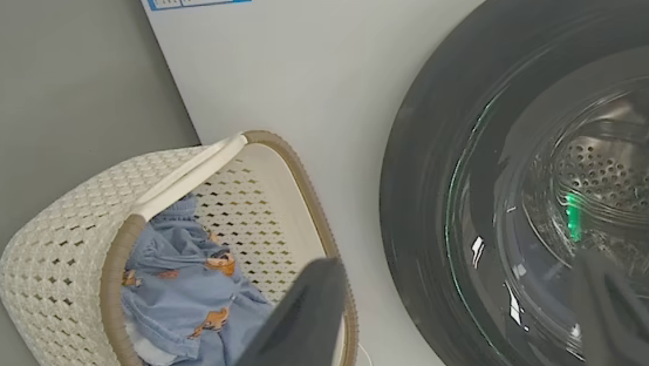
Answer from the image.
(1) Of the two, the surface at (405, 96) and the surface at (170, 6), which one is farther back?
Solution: the surface at (170, 6)
